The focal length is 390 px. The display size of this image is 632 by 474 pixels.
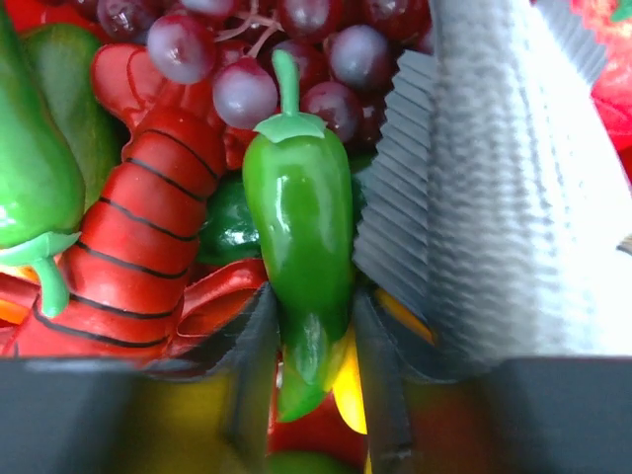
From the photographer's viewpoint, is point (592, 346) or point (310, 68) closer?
point (592, 346)

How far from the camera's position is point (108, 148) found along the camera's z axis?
145mm

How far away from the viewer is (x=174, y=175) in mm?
125

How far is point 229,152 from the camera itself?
14.4 centimetres

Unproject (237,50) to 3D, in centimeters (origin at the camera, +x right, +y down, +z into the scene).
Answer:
(-2.6, -6.1, 12.3)

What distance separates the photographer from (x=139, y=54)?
0.458ft

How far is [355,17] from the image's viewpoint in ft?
0.391

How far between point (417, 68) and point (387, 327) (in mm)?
72

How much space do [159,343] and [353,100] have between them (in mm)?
101

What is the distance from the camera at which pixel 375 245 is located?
0.384 ft

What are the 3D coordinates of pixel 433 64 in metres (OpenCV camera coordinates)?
(0.031, -0.049, 0.106)

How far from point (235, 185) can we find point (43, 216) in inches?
2.58

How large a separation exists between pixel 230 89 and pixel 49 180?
5.6 cm

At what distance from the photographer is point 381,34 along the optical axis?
0.384 feet

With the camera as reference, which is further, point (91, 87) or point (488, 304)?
point (91, 87)

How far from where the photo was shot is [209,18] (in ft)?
0.398

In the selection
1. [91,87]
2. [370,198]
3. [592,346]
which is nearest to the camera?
[592,346]
